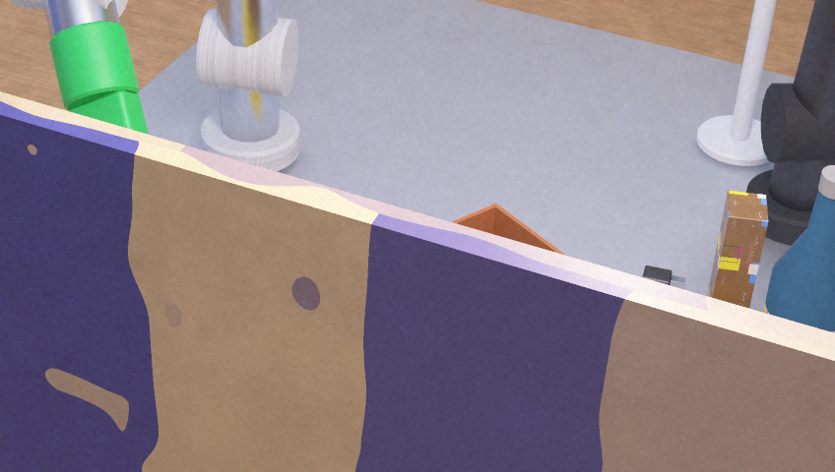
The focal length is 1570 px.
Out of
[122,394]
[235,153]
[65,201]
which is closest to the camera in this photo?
[65,201]

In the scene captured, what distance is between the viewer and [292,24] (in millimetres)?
1816

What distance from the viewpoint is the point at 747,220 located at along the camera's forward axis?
1468 mm

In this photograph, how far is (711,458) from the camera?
777mm

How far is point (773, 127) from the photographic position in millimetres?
1761

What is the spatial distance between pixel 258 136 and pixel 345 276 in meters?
1.07

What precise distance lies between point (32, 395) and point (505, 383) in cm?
33.3

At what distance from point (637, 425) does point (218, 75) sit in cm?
110.9

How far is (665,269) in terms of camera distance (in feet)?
5.61

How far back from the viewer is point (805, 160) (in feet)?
5.76

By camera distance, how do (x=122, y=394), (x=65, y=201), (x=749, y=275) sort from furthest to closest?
(x=749, y=275), (x=122, y=394), (x=65, y=201)

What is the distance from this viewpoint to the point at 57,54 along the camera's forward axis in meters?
1.51

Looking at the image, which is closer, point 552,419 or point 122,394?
point 552,419

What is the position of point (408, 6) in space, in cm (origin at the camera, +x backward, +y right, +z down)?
(-223.2, -1.3, -32.8)

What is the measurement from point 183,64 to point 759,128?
75.4cm

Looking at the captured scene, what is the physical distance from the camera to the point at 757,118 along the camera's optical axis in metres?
2.03

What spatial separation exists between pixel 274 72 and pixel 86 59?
1.065 ft

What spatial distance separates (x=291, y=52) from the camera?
183.2 cm

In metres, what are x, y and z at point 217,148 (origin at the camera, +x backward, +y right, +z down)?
(-1.853, -0.237, -0.103)

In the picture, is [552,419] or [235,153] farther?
[235,153]

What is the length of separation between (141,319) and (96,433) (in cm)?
11.3

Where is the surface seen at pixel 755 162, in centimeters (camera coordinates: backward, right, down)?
(-192.7, 41.7, -9.0)

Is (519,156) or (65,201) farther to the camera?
(519,156)
